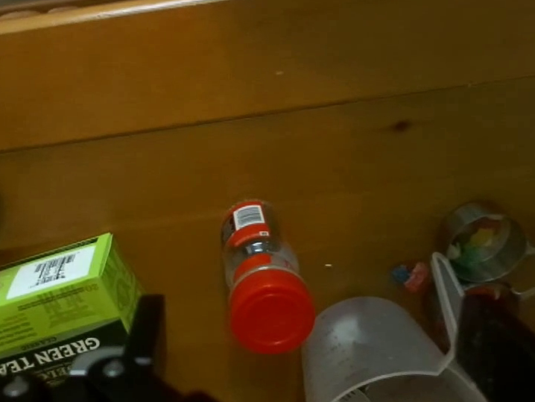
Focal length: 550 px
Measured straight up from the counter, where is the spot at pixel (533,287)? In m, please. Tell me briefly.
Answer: Relative to the counter, the height of the spot at pixel (533,287) is 0.031 meters.
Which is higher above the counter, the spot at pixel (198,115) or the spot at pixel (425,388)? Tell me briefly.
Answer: The one that's higher is the spot at pixel (425,388).
